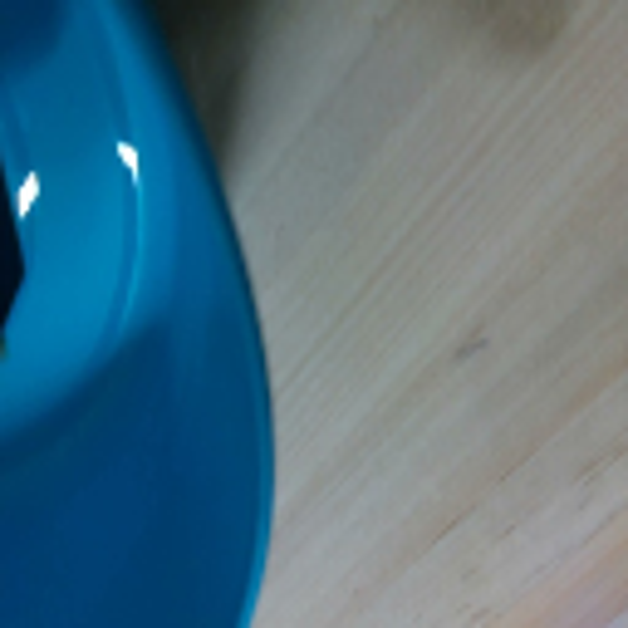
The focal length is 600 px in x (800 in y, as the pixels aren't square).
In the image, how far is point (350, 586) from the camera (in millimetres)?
146

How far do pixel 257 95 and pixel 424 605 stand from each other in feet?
0.355

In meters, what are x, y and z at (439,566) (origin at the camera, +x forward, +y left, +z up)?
(0.147, -0.030, -0.046)

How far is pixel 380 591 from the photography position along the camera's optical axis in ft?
0.487

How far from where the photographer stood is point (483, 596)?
155mm

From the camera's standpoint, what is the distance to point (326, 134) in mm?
92

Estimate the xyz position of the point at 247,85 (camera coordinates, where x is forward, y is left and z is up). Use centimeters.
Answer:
(8.8, 1.0, 2.5)

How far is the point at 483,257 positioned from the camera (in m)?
0.107

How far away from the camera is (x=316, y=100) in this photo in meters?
0.089

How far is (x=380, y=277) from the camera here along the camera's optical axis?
10.6 centimetres

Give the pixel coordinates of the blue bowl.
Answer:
(110, 370)

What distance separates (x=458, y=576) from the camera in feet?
0.492

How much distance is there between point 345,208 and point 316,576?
75 mm

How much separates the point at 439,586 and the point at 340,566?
0.087 feet
